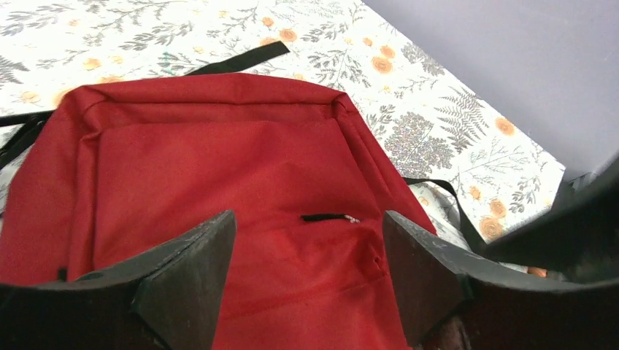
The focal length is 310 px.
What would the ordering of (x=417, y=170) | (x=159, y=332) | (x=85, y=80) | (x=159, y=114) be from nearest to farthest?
(x=159, y=332) → (x=159, y=114) → (x=85, y=80) → (x=417, y=170)

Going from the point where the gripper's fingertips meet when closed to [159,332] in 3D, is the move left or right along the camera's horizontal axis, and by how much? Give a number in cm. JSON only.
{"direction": "left", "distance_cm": 3.5}

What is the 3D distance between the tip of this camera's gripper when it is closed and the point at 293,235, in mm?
121

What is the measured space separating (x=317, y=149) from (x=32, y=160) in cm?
24.4

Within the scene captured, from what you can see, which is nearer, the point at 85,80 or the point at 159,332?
the point at 159,332

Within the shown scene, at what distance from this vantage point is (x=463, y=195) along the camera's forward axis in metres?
0.435

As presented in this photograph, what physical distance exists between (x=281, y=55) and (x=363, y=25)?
19.4 cm

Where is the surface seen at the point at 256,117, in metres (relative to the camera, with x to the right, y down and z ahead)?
(-0.059, -0.065, 0.337)

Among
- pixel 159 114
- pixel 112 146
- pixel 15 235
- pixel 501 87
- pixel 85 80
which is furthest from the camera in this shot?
pixel 501 87

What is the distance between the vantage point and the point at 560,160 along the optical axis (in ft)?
1.845

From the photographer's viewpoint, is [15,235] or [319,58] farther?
[319,58]

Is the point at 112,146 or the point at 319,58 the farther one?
the point at 319,58

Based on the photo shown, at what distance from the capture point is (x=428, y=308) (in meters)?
0.090

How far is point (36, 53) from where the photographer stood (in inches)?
13.88

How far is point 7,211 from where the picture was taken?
0.766 feet

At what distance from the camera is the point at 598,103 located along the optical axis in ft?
1.580

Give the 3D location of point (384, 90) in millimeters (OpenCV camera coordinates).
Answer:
(115, -138, 492)

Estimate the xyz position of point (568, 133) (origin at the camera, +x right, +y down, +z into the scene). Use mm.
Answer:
(441, -78, 531)

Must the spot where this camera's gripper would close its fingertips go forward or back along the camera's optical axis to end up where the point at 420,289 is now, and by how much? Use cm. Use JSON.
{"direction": "back", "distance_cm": 5.3}

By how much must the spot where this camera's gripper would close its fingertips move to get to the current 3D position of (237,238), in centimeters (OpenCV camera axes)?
(-5.7, 3.0, 10.4)

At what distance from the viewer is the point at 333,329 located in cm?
25.2

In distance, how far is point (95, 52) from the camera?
376mm

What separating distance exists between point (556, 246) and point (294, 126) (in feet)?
0.796

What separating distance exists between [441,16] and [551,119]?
26.0cm

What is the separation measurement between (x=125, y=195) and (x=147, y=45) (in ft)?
0.808

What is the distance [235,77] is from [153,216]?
17.5 centimetres

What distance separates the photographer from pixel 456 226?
15.99 inches
